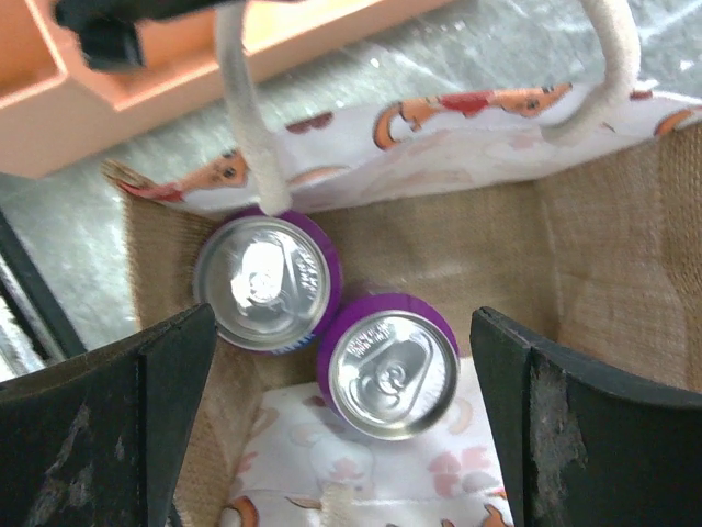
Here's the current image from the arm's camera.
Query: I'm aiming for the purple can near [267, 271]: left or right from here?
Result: left
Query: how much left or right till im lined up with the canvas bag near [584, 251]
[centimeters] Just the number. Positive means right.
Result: 13.1
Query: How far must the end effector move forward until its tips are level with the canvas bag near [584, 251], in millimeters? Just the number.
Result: 78
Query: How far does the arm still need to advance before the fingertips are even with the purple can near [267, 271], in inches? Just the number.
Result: 1.0
